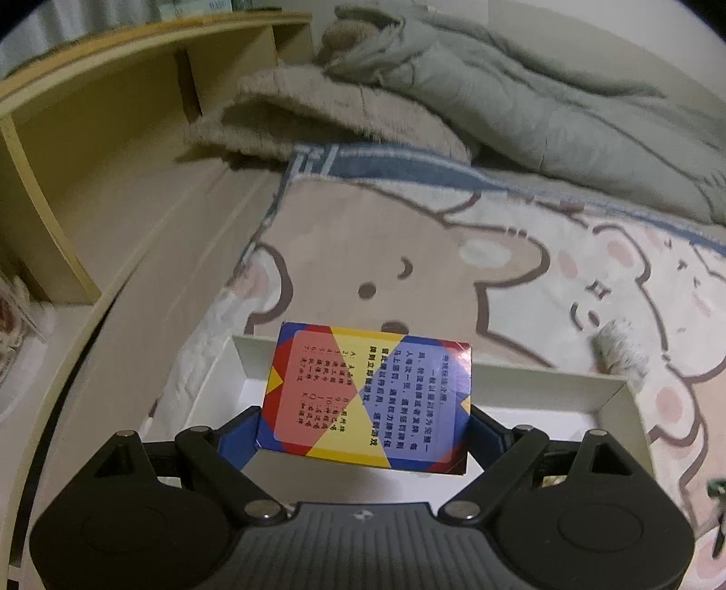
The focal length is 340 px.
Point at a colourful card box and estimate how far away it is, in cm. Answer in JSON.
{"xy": [349, 396], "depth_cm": 13.5}
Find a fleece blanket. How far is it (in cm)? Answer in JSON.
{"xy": [376, 236], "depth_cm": 38.4}
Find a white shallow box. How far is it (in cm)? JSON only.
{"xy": [566, 404], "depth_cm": 24.2}
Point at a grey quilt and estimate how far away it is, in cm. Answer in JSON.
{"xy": [616, 138], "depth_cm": 48.3}
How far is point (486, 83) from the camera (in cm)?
45.8
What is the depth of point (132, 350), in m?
0.292
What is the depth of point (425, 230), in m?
0.396
